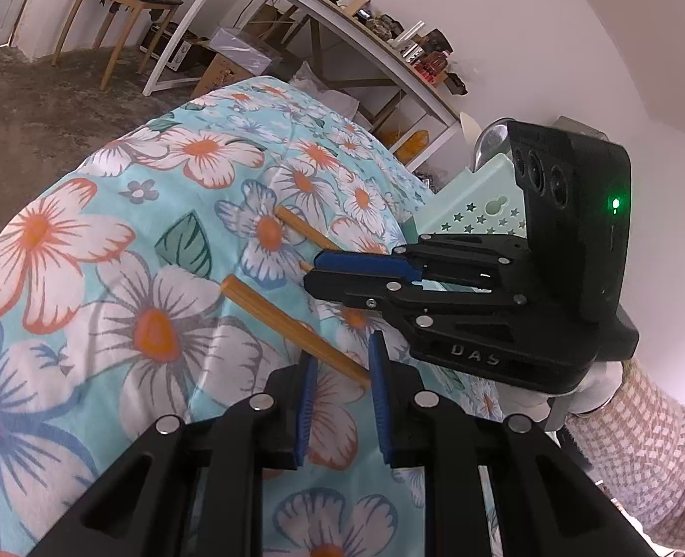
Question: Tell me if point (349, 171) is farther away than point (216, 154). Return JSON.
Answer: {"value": true}

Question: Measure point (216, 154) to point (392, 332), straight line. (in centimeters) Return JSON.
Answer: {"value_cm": 14.2}

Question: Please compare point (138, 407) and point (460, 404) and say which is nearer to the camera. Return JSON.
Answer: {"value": "point (138, 407)"}

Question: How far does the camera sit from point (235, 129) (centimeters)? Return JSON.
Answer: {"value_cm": 20.1}

